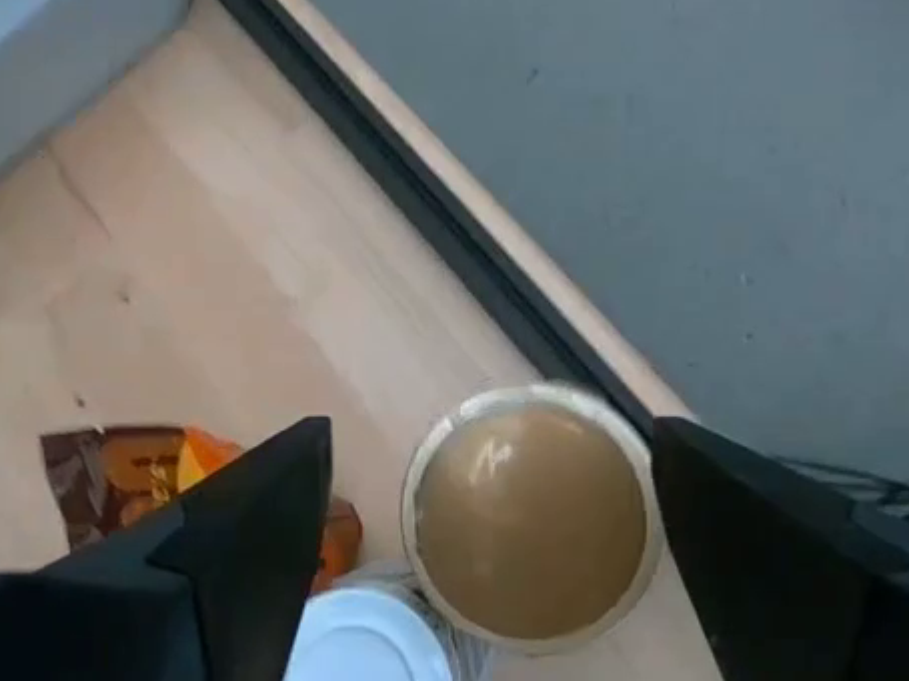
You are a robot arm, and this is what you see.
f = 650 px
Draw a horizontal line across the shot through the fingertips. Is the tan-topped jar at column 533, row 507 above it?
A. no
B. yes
A. no
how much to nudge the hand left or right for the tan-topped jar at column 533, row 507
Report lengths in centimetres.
1 centimeter to the right
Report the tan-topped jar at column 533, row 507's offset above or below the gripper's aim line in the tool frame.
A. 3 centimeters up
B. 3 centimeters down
B. 3 centimeters down
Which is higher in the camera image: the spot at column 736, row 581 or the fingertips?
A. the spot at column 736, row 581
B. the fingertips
B. the fingertips
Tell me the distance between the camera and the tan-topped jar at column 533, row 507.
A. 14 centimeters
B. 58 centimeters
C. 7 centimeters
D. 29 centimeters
A. 14 centimeters
